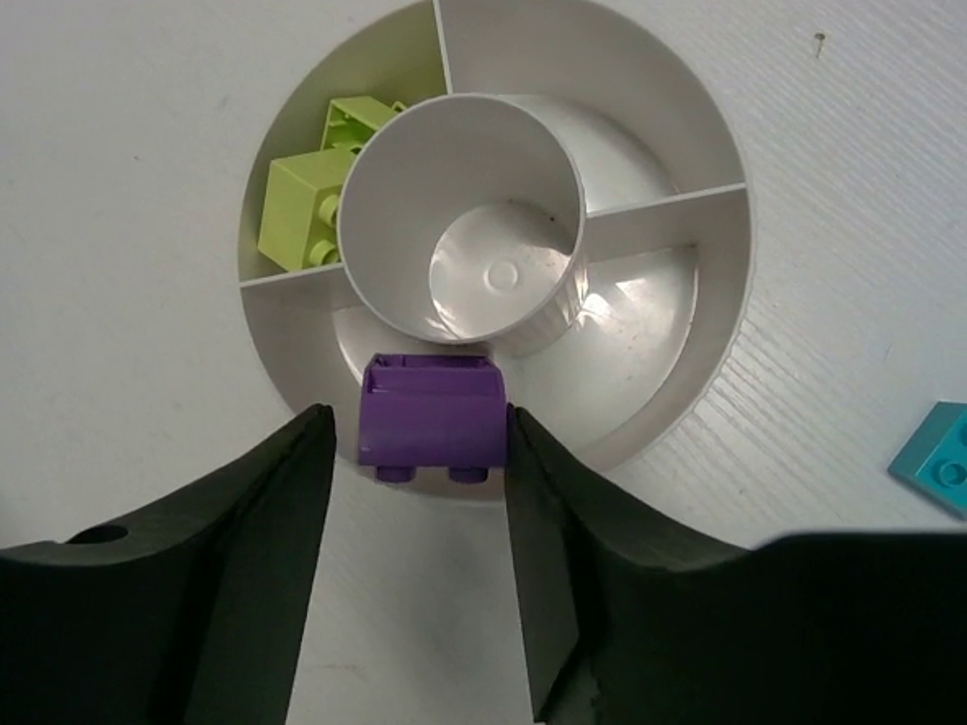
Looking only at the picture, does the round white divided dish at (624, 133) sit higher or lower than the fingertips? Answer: Higher
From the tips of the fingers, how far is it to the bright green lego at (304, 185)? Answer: Roughly 8.2 cm
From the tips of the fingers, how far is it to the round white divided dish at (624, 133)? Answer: Roughly 13.5 cm
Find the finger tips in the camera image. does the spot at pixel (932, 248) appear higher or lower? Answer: Higher
